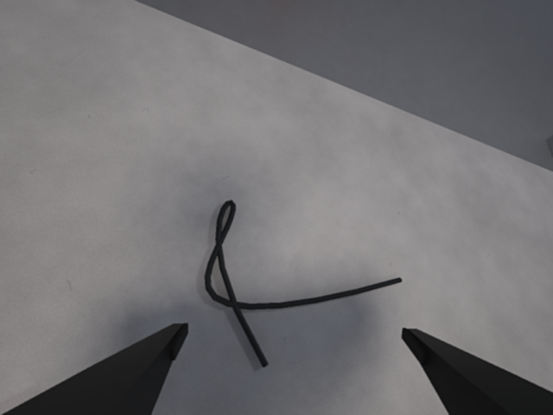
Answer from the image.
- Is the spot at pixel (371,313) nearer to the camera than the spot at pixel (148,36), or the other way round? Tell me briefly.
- That's the spot at pixel (371,313).
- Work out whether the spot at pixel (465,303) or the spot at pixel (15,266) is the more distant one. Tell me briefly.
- That's the spot at pixel (465,303).
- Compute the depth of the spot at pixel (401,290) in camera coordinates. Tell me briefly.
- The depth is 17.3 cm.
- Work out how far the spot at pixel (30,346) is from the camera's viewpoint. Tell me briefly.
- About 10.8 cm from the camera.
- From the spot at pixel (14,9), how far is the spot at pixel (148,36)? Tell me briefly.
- My estimate is 7.1 cm.
